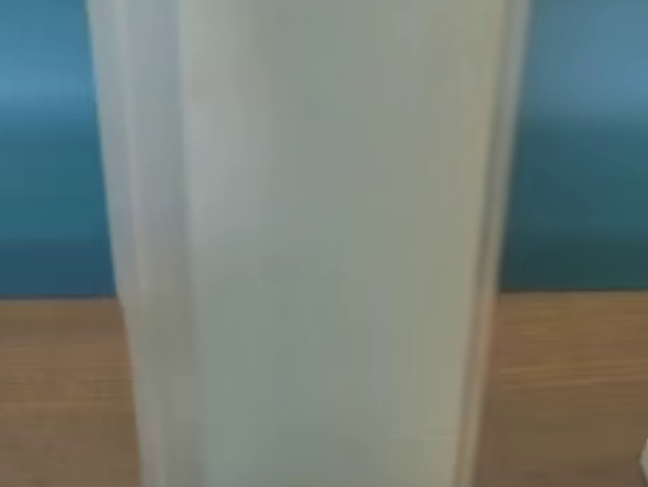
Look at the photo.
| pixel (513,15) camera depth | 7.6 cm |
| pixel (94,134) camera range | 8.1 cm |
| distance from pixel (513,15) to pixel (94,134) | 3.7 cm |
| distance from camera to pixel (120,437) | 32.0 cm |
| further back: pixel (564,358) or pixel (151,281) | pixel (564,358) |
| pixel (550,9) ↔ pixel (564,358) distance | 29.1 cm |
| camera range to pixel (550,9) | 7.9 cm |
